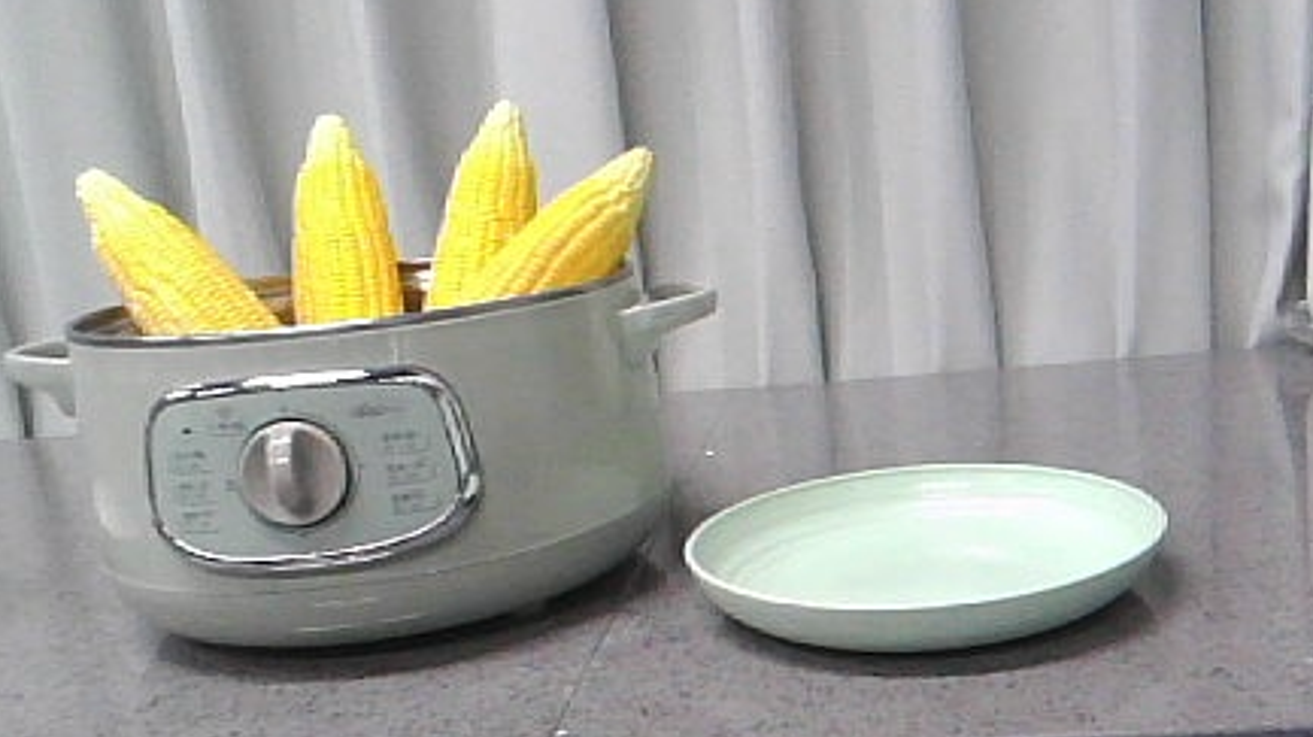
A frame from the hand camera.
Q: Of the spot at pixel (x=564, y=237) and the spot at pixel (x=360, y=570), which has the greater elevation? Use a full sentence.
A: Of the spot at pixel (x=564, y=237) and the spot at pixel (x=360, y=570), the spot at pixel (x=564, y=237) is higher.
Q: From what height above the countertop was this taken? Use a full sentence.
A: The lens's height over the countertop is 21.1 centimetres.
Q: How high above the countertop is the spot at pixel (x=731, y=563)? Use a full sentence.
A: The spot at pixel (x=731, y=563) is 1.6 centimetres above the countertop.
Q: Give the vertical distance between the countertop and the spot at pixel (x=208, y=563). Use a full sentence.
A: Relative to the countertop, the height of the spot at pixel (x=208, y=563) is 5.3 centimetres.
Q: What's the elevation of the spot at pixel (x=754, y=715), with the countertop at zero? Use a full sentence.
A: Measured up from the countertop, the spot at pixel (x=754, y=715) is at 0.0 centimetres.
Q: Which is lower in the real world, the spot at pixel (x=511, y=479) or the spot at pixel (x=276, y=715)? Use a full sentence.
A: The one that's lower is the spot at pixel (x=276, y=715).
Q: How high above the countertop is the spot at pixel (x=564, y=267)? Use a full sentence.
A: Measured up from the countertop, the spot at pixel (x=564, y=267) is at 14.0 centimetres.
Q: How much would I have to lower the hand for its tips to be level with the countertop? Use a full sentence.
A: The fingertips are 14.8 centimetres off the countertop.
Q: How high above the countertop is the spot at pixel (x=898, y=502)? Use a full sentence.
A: The spot at pixel (x=898, y=502) is 1.8 centimetres above the countertop.
